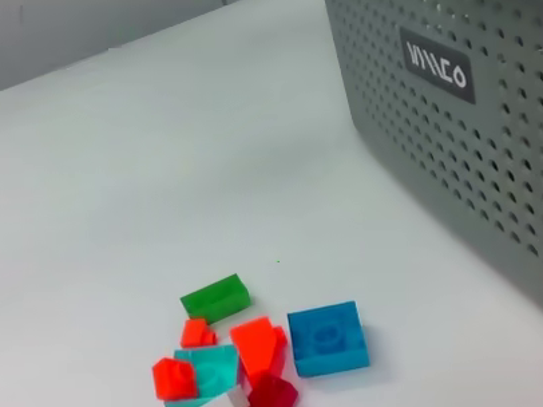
To stop the green block at (225, 296) from being pushed sideways into the small blue block at (329, 343), which side of the green block at (225, 296) should a stopper go on, right or left, as the camera sees it?
(a) left
(b) right
Answer: (b) right
Which horizontal direction in the camera image points from the small blue block at (329, 343) toward the green block at (225, 296): left or right?
(a) left
(b) right
Answer: (a) left
